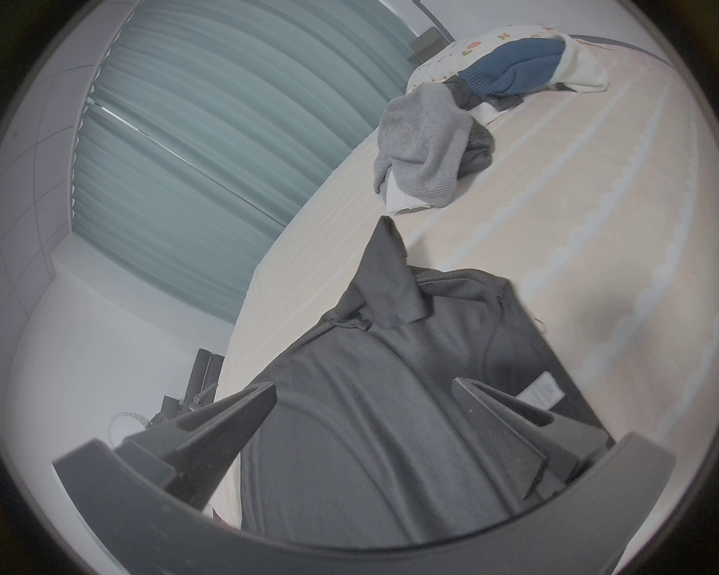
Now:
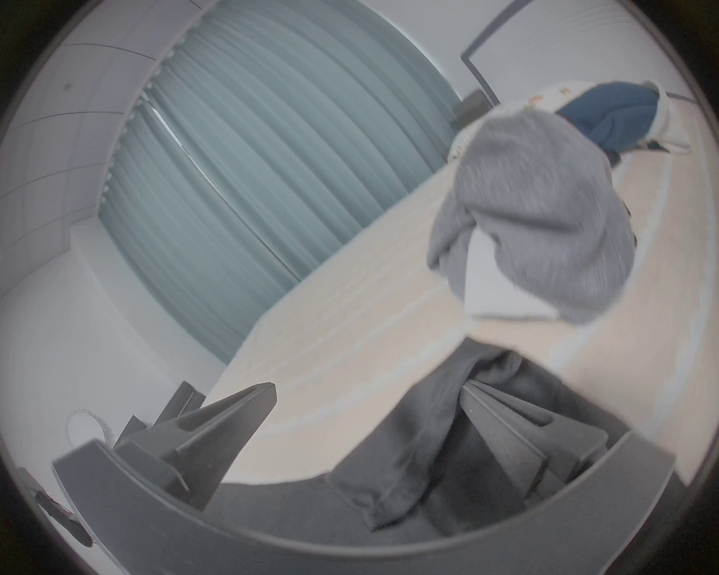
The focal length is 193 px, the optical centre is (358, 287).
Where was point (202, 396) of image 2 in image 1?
[220, 358]
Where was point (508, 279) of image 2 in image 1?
[401, 191]
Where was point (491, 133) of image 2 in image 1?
[390, 113]
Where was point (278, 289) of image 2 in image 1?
[268, 240]
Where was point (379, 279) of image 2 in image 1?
[349, 208]
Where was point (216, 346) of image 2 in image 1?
[221, 310]
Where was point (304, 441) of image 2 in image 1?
[315, 306]
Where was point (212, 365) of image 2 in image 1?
[222, 327]
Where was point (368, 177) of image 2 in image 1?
[333, 121]
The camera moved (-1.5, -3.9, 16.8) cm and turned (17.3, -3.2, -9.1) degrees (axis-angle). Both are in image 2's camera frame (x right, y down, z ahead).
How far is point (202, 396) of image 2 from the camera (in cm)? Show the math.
In image 1: (220, 358)
Lens distortion: too large to triangulate
Estimated depth ≈ 154.9 cm
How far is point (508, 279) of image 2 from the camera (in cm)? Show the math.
In image 1: (401, 191)
Lens distortion: too large to triangulate
Estimated depth ≈ 12.0 cm
